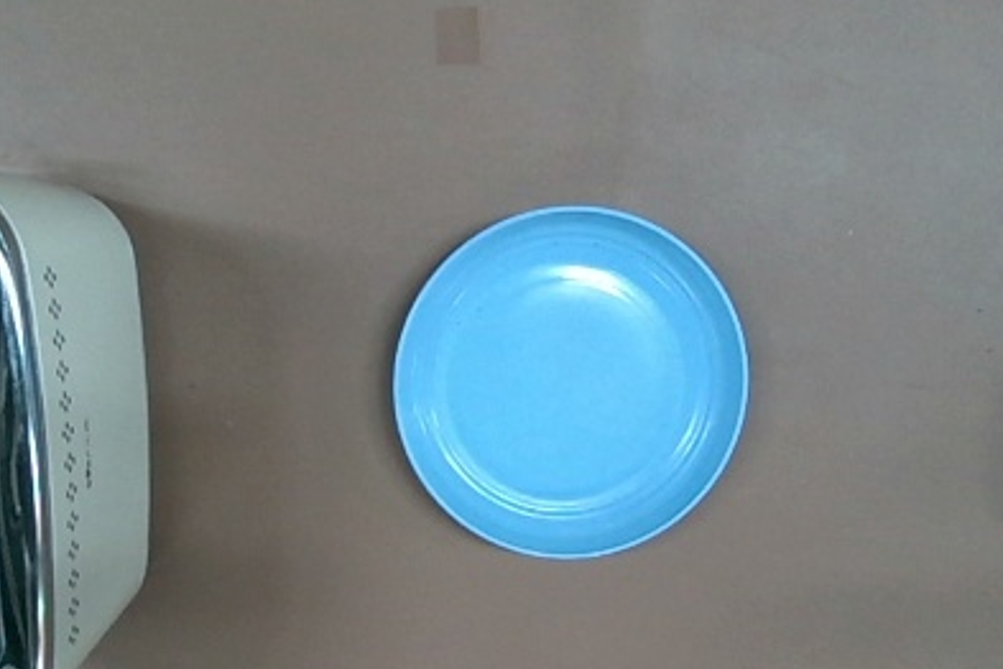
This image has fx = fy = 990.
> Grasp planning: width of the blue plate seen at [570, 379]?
198 mm wide.
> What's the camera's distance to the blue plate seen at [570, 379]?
That's 568 mm.
